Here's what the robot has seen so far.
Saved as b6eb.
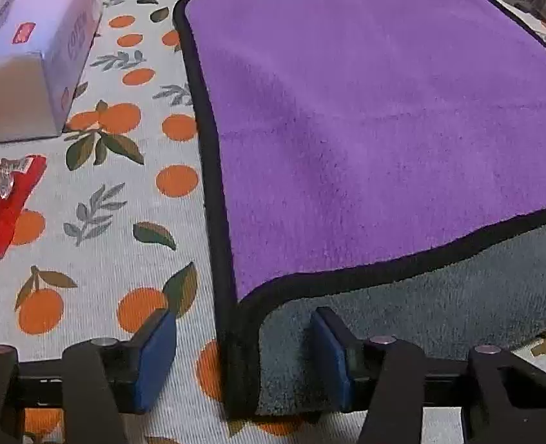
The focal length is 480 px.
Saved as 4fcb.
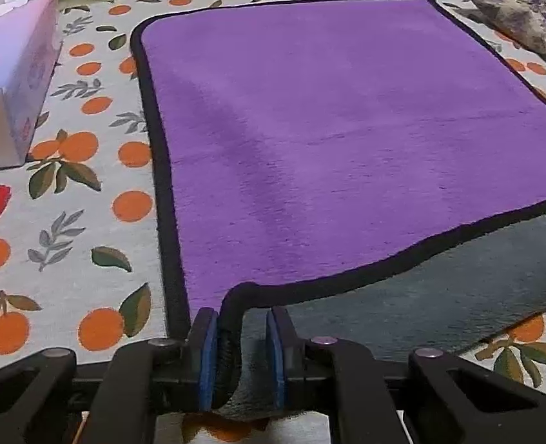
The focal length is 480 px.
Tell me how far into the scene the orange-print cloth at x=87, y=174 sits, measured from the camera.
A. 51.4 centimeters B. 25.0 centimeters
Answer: B.
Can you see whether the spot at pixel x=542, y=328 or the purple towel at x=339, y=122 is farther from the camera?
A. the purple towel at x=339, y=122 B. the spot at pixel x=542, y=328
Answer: A.
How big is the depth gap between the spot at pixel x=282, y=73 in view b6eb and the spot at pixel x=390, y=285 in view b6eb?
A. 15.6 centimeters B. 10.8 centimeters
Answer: B.
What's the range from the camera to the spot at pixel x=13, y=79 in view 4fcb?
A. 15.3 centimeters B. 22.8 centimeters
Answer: B.
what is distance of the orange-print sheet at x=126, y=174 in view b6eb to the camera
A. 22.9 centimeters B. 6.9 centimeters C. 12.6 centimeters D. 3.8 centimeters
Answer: A.
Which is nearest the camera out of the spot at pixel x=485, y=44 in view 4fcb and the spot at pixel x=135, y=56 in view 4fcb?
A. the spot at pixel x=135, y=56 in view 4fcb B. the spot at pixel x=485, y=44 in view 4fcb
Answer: A.
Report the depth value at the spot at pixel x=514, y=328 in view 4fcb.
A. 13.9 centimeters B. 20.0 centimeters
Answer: B.
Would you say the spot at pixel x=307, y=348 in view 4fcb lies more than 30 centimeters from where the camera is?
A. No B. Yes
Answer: A.
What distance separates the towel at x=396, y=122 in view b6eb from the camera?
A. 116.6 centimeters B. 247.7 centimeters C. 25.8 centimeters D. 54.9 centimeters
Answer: C.
